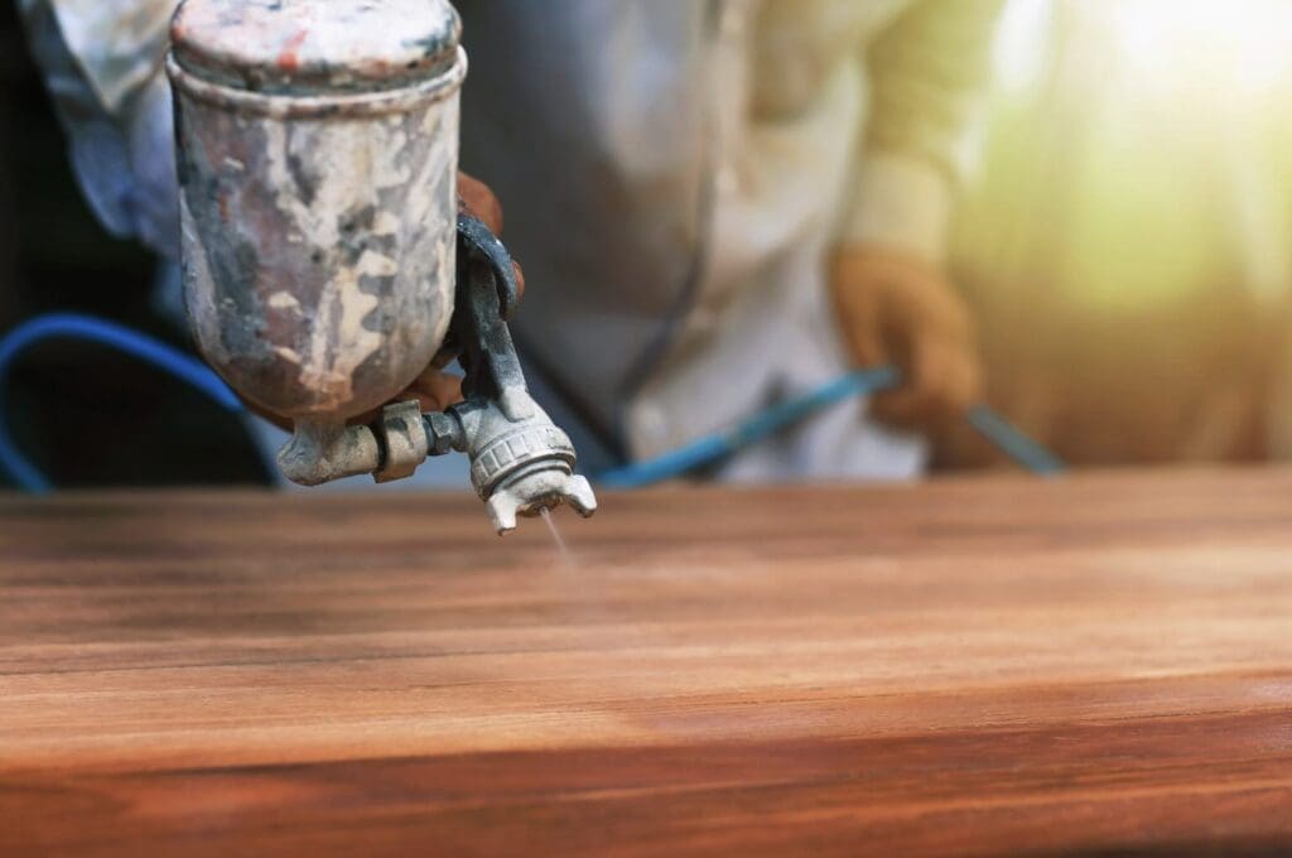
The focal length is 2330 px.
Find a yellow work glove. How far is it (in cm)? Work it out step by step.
Location: (907, 333)
Edges: (856, 245), (955, 418)
Size in the image = sqrt((955 - 856)**2 + (418 - 245)**2) = 199 px
True size ~ 10.6 cm
Distance from the camera = focal length * true size / size in the image = 2330 * 10.6 / 199 = 124.1 cm
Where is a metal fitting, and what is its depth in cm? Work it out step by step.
Location: (400, 440)
Edges: (395, 478), (408, 403)
Size in the image = sqrt((408 - 395)**2 + (478 - 403)**2) = 76 px
True size ~ 2.6 cm
Distance from the camera = focal length * true size / size in the image = 2330 * 2.6 / 76 = 79.7 cm
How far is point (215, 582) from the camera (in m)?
0.919
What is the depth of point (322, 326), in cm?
73.4
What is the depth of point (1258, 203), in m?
1.342
